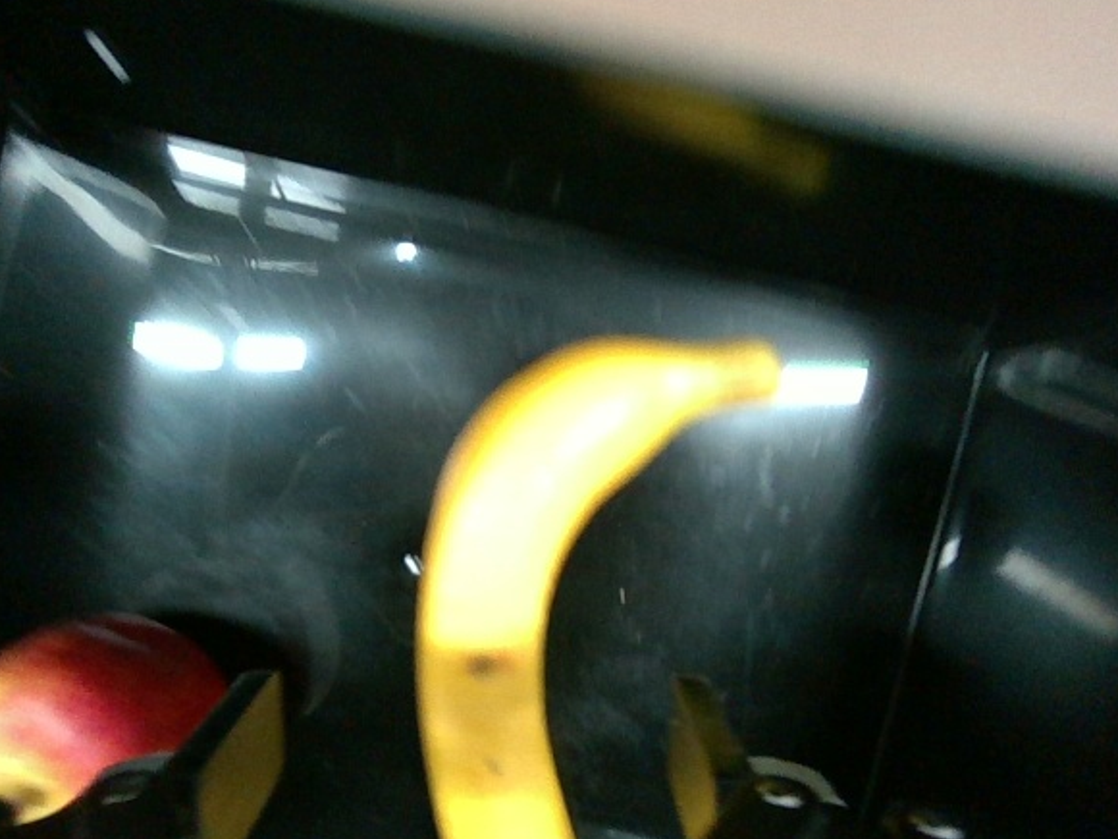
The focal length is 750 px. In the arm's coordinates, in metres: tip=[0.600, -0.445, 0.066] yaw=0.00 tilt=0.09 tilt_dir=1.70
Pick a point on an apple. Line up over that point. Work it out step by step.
Apple: pixel (54, 712)
Where the gripper would land: (474, 723)
Gap right in the picture ≈ -0.094 m
Gap up in the picture ≈ 0.003 m
Picture right, in the arm's axes = (cos(yaw), sin(yaw)) = (cos(0.00), sin(0.00)) = (1.000, 0.000)
Picture up, in the arm's axes = (-sin(yaw), cos(yaw)) = (0.000, 1.000)
Move = gap right × picture right + gap up × picture up = -0.094 × (1.000, 0.000) + 0.003 × (0.000, 1.000) = (-0.094, 0.003) m
New position = tip + move = (0.600, -0.445) + (-0.094, 0.003) = (0.506, -0.442) m
Distance to move = √((-0.094)² + 0.003²) = 0.094 m
Lined up before the move (within 0.02 m)? 0.094 ≥ 0.02, so no
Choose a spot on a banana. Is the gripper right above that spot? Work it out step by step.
Banana: pixel (496, 610)
Where the gripper would land: (474, 723)
Gap right in the picture ≈ 0.006 m
Gap up in the picture ≈ 0.024 m
Picture right, in the arm's axes = (cos(yaw), sin(yaw)) = (cos(0.00), sin(0.00)) = (1.000, 0.000)
Picture up, in the arm's axes = (-sin(yaw), cos(yaw)) = (0.000, 1.000)
Move = gap right × picture right + gap up × picture up = 0.006 × (1.000, 0.000) + 0.024 × (0.000, 1.000) = (0.006, 0.024) m
New position = tip + move = (0.600, -0.445) + (0.006, 0.024) = (0.606, -0.421) m
Distance to move = √(0.006² + 0.024²) = 0.025 m
Lined up (within 0.02 m)? 0.025 ≥ 0.02, so no
